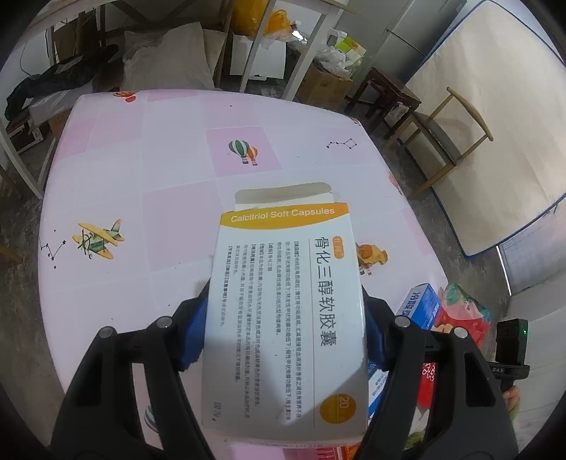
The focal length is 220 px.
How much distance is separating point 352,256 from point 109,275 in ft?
0.746

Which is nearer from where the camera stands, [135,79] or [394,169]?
[135,79]

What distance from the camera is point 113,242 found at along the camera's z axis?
0.602 ft

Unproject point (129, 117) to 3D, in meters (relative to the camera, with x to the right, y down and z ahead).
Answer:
(-0.259, -0.181, 0.262)

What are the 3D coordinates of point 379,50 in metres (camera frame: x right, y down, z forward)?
(0.714, -1.311, 1.108)

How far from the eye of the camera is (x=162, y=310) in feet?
0.579

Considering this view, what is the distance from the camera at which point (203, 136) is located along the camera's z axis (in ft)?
0.952

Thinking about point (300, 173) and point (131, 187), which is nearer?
point (131, 187)

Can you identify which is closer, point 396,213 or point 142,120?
point 142,120

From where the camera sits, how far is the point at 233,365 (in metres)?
0.081

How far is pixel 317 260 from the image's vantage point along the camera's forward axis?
0.105m

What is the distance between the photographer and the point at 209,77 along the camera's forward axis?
0.885 meters

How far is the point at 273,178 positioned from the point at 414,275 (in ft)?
0.898

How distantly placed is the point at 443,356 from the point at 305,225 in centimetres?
9.6

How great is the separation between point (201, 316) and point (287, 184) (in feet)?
0.765

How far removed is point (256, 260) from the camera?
110mm

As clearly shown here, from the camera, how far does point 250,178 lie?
0.925 feet
